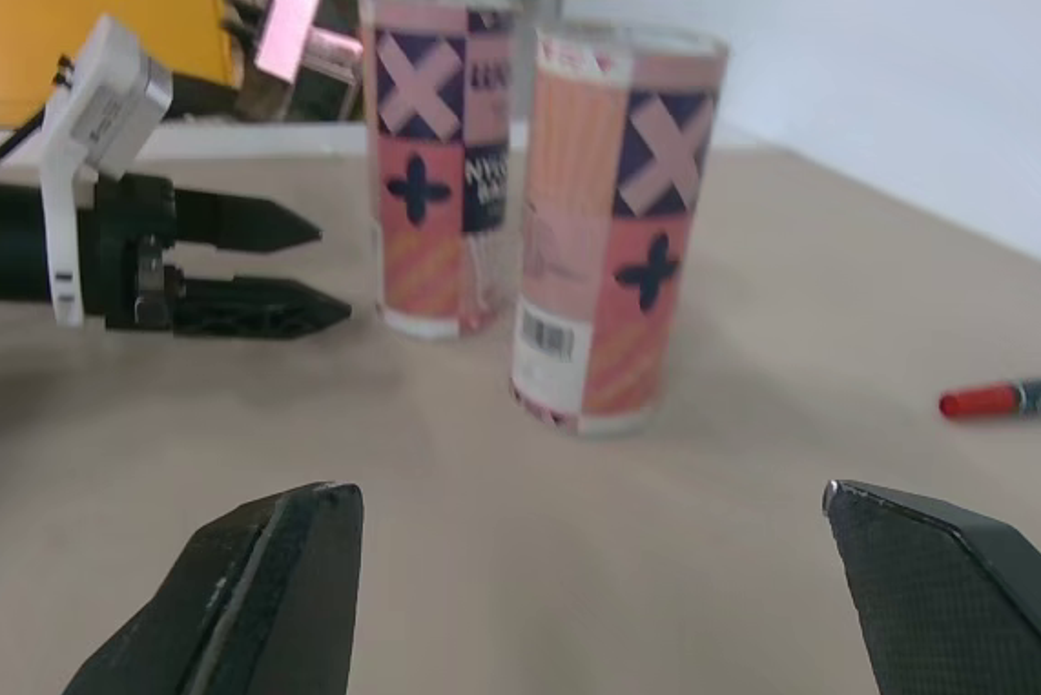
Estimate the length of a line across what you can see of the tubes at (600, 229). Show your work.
Physical span ~ 6.1 cm
Edge pixels: (522, 222), (687, 237)
Span in the image = sqrt((687 - 522)**2 + (237 - 222)**2) = 166 px
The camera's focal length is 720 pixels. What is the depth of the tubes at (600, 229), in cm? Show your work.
Depth = focal length * physical span / span in the image = 720 * 6.1 / 166 = 26.5 cm
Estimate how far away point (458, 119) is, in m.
0.306
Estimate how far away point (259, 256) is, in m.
0.421
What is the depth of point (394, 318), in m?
0.359
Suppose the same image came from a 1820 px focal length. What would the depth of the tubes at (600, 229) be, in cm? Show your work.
Depth = focal length * physical span / span in the image = 1820 * 6.1 / 166 = 66.9 cm
